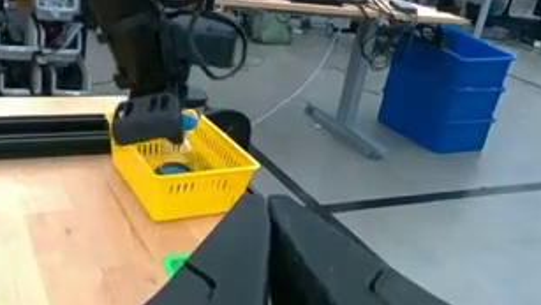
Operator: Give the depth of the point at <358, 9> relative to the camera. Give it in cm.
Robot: 257.0 centimeters.
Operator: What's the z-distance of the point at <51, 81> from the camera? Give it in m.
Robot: 2.205 meters.
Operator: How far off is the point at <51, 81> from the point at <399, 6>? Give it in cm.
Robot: 166.5 centimeters.
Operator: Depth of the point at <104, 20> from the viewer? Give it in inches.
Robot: 17.7 inches.
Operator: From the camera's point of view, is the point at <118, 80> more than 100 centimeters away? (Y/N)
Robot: N.
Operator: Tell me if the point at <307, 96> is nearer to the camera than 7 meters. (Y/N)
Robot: Y.
